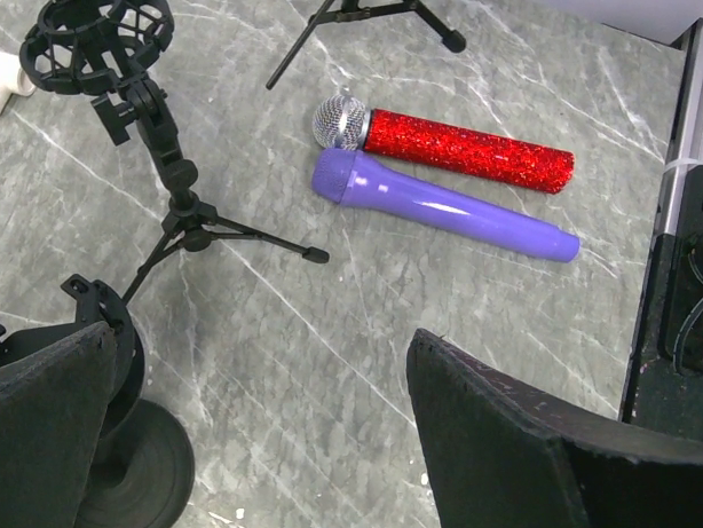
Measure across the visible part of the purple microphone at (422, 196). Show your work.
Real span ≈ 23.3 cm
Edge pixels: (315, 168), (579, 239)
Span in the image = √((579 - 315)² + (239 - 168)²) = 273 px
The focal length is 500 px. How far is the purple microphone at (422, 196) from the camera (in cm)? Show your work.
Distance = focal length × real span / span in the image = 500 × 23.3 / 273 = 42.7 cm
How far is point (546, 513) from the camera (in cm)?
7.1
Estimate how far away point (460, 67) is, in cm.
50.6
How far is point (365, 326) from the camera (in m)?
0.42
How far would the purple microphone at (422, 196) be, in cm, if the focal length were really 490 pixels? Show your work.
Distance = focal length × real span / span in the image = 490 × 23.3 / 273 = 41.8 cm
